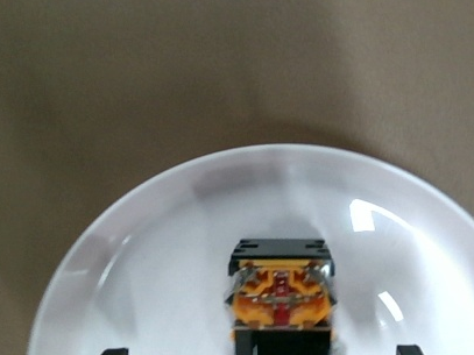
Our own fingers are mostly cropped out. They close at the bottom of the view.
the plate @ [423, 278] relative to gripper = 6.0 cm to the right, 2.6 cm up, 0.6 cm forward
